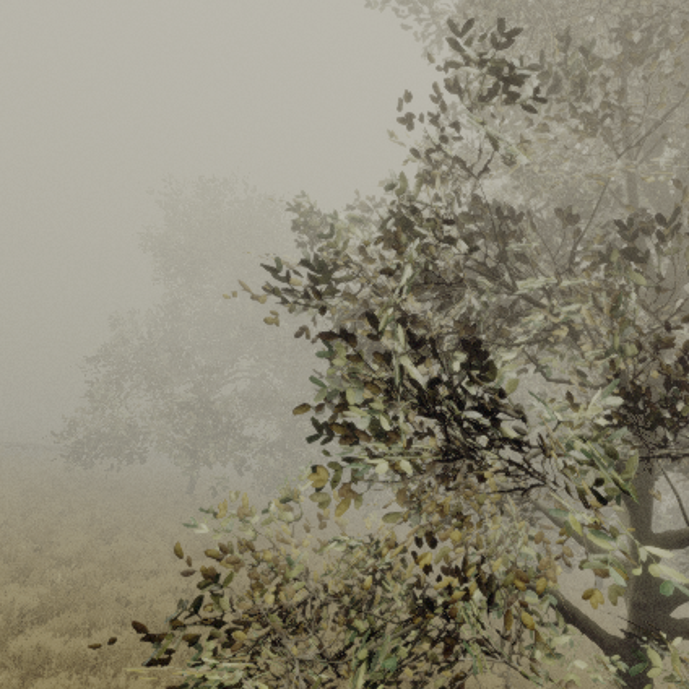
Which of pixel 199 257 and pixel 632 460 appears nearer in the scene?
pixel 632 460

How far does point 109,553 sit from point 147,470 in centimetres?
2622

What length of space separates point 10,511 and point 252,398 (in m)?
10.5

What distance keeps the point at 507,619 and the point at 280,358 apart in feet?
76.0

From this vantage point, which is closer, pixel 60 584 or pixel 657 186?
pixel 657 186

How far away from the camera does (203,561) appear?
16.3 meters

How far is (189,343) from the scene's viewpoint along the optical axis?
33.4m

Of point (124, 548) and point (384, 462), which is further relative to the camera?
point (124, 548)

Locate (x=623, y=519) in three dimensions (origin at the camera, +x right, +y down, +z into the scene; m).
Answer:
(3.59, 2.22, 6.48)

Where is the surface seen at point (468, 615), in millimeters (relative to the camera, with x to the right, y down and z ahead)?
(942, 1968, 3943)

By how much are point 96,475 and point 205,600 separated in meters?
21.9

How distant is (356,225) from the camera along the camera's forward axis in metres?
10.3

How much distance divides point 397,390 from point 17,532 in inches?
623

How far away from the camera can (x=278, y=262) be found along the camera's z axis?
422 centimetres

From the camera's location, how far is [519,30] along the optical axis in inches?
125

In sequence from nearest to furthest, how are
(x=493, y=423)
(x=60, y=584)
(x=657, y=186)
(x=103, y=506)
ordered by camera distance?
(x=493, y=423)
(x=657, y=186)
(x=60, y=584)
(x=103, y=506)

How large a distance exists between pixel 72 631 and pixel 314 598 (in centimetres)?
622

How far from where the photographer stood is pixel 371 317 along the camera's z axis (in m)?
3.31

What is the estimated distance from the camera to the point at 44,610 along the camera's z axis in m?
10.4

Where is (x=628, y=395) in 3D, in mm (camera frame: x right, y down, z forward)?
(2140, 378, 3711)

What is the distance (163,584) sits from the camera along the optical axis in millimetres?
12457

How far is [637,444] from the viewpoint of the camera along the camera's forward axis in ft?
13.5

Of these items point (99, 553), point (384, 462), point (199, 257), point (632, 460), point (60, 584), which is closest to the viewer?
point (384, 462)
